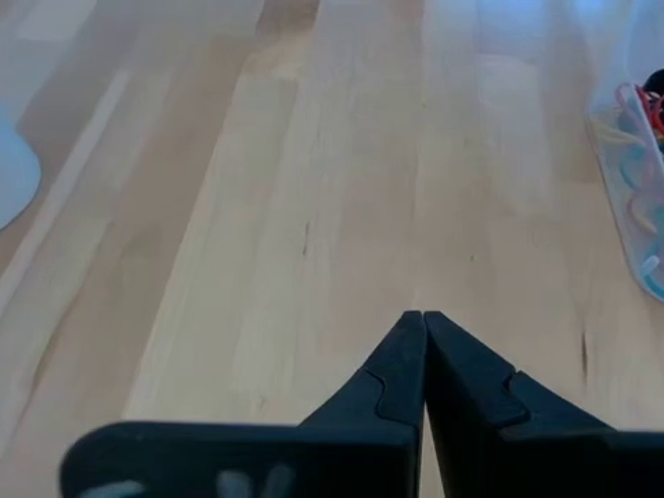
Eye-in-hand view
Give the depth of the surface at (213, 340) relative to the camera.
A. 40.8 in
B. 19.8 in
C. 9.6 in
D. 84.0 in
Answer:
C. 9.6 in
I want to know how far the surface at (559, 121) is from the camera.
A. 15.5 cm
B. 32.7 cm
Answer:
B. 32.7 cm
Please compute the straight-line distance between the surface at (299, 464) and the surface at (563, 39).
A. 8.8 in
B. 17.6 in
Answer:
B. 17.6 in
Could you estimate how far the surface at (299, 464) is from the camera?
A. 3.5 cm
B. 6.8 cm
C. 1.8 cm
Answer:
A. 3.5 cm
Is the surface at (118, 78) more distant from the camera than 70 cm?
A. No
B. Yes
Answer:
A. No
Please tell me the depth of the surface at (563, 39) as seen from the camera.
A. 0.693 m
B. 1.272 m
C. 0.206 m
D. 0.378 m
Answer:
D. 0.378 m
